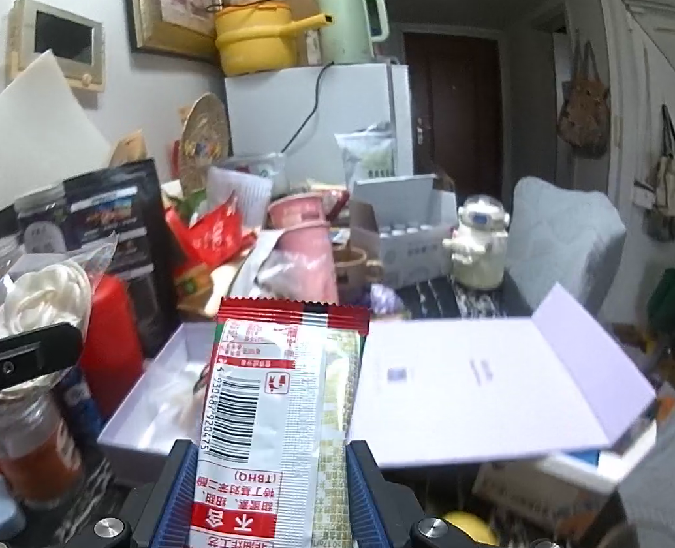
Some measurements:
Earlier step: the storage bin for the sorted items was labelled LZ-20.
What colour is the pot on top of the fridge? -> Yellow
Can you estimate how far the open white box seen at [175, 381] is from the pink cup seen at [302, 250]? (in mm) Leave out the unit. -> 245
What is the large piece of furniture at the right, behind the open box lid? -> A chair
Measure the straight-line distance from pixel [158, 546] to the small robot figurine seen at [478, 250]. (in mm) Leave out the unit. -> 670
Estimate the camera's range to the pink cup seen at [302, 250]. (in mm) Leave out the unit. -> 558
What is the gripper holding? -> A packaged item in a wrapper
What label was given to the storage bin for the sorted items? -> LZ-20
